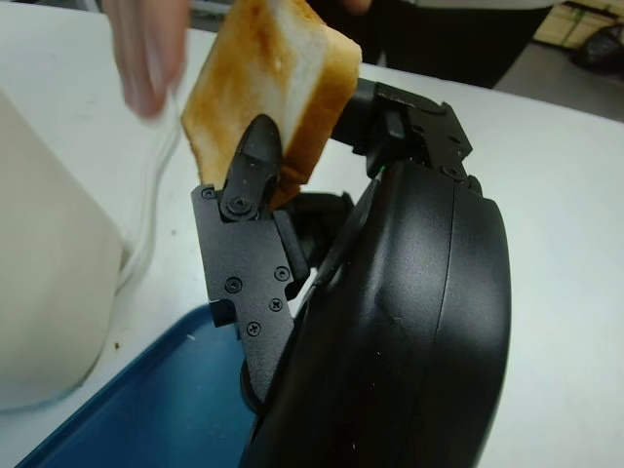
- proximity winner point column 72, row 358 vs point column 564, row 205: point column 72, row 358
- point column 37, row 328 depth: 13.1 cm
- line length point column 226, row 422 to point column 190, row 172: 20.2 cm
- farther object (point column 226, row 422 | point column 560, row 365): point column 560, row 365
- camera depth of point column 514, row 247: 27.3 cm
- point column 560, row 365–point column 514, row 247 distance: 10.2 cm
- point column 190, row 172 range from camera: 27.0 cm
